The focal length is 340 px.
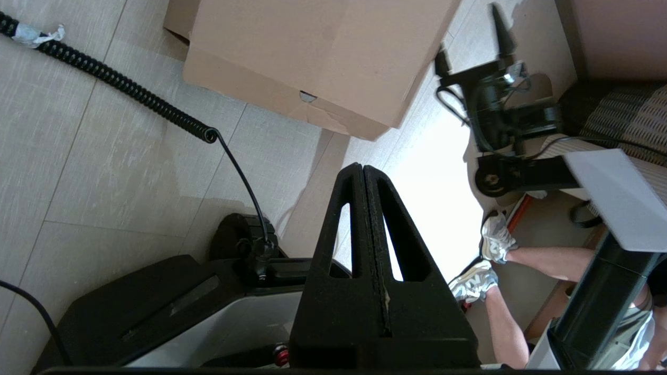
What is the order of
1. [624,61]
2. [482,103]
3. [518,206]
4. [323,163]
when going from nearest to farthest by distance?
[482,103] → [323,163] → [624,61] → [518,206]

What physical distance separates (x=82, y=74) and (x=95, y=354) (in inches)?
14.10

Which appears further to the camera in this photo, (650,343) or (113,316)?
(650,343)

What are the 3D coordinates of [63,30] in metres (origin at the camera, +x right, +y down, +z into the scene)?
(-0.337, -0.196, 0.426)

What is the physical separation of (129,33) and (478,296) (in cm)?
153.1

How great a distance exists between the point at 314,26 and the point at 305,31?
15mm

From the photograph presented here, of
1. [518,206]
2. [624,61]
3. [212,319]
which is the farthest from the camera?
[518,206]

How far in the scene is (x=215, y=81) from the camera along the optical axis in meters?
0.421

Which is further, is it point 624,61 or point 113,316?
point 624,61

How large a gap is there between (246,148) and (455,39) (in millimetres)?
580

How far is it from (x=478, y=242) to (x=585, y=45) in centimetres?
82.2

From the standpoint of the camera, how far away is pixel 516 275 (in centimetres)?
148.9

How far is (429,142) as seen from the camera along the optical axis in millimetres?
965

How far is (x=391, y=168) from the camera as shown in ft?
2.988

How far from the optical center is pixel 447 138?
1011 millimetres

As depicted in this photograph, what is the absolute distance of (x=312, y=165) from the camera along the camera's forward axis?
29.42 inches

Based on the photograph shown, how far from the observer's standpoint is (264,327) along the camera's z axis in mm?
465

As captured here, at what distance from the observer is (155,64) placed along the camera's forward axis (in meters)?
0.499

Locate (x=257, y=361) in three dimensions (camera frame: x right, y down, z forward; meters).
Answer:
(-0.110, 0.252, 0.493)

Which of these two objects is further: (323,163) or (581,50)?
(581,50)

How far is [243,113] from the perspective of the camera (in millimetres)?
607

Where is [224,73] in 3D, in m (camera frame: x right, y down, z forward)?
(-0.134, -0.139, 0.421)

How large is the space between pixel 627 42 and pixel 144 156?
4.279ft
